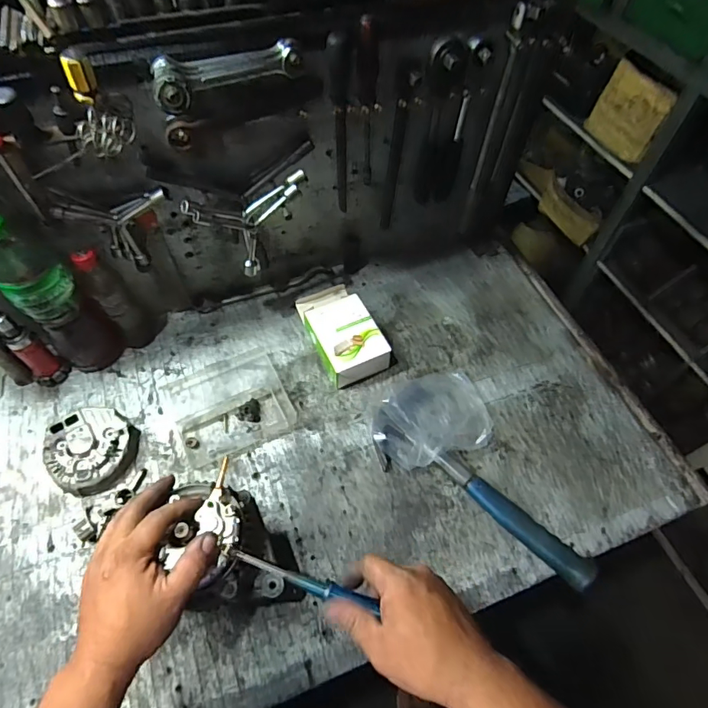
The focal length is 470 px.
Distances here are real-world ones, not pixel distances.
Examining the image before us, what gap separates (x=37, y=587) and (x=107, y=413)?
0.222 m

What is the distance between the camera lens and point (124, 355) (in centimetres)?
75.2

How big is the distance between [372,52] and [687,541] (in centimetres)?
149.9

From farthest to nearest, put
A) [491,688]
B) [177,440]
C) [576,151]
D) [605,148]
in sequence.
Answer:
[576,151], [605,148], [177,440], [491,688]

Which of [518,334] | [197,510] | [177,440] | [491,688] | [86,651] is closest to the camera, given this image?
[491,688]

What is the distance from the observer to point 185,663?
0.529 m

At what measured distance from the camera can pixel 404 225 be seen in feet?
2.635

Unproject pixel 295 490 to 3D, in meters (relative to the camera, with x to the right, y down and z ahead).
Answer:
(-0.080, 0.185, 0.637)

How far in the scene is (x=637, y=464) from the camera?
2.185 ft

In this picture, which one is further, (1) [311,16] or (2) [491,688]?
(1) [311,16]

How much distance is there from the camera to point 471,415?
69.3 cm

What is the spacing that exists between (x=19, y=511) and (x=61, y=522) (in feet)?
0.202

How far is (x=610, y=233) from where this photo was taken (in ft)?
4.710

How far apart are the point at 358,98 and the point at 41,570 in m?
0.703

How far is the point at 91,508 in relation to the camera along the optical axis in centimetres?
60.2

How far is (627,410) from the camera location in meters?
0.713

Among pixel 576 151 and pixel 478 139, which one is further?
pixel 576 151

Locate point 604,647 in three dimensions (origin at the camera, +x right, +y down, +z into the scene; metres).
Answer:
(0.768, 0.900, 1.444)

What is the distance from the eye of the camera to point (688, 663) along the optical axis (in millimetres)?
1326

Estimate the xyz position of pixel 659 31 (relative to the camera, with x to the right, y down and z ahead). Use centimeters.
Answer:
(72.9, -77.2, 112.4)

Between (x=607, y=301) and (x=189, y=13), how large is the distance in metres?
1.524

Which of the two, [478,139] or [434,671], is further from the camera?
[478,139]

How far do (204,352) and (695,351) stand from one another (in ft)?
4.439
